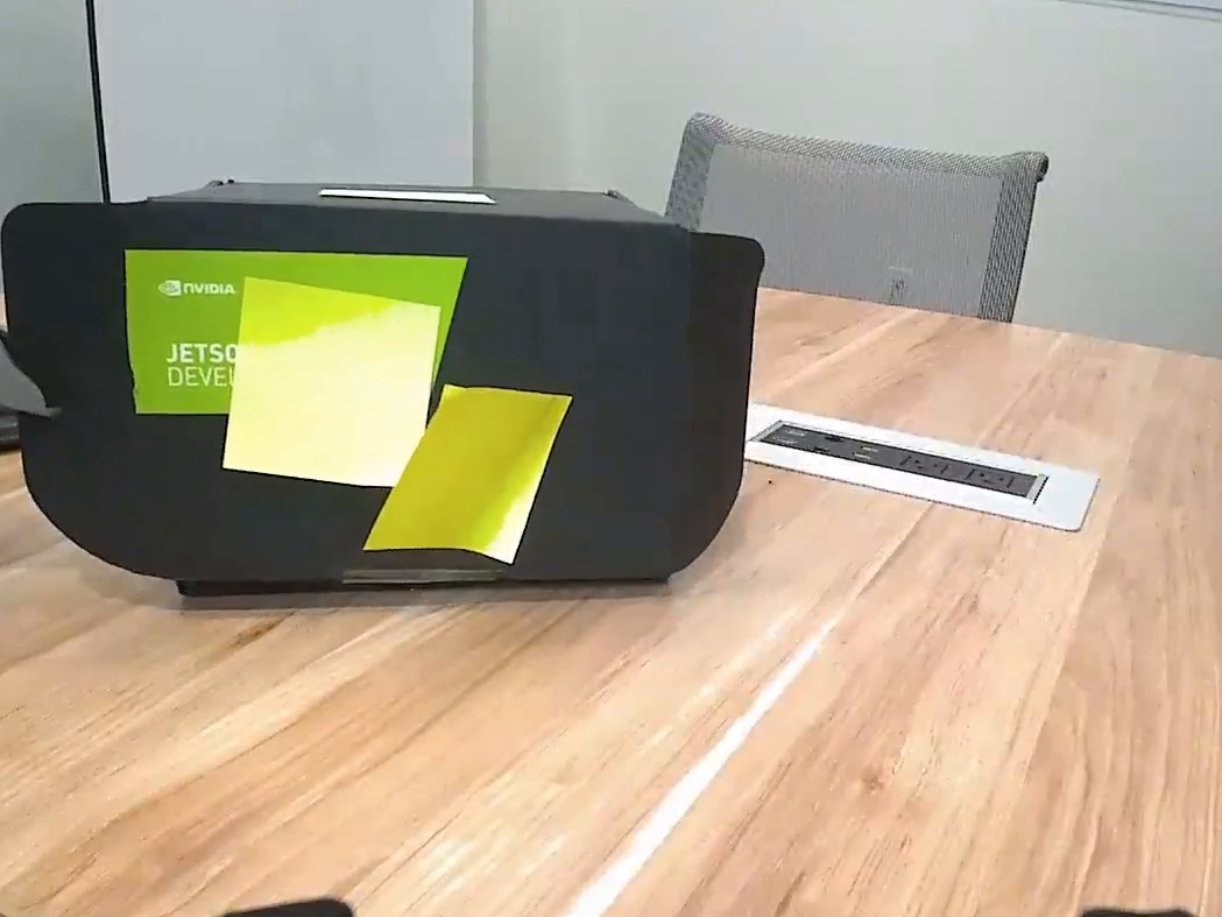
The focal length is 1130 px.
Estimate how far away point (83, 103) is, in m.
2.343
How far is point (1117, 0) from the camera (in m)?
2.499
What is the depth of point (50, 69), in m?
2.244
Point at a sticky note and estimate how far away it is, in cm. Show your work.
Location: (463, 493)
Endpoints: (442, 548), (496, 388)
Span in pixels = √((496 - 442)² + (548 - 388)²) = 169 px
True span ≈ 7.1 cm
Distance from the camera = focal length × true span / span in pixels = 1130 × 7.1 / 169 = 47.5 cm
